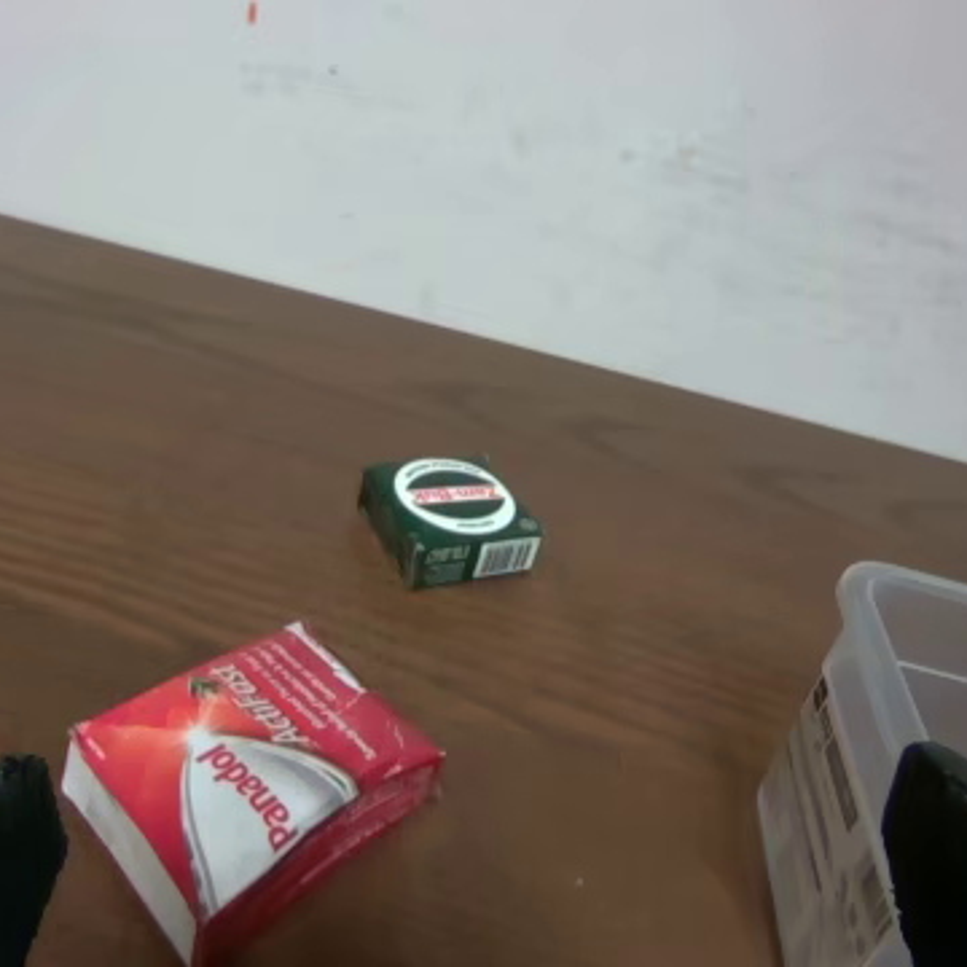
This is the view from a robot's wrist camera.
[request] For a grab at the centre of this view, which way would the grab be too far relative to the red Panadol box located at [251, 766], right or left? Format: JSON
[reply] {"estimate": "right"}
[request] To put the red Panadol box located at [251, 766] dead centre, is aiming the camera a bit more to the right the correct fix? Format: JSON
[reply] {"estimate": "no"}
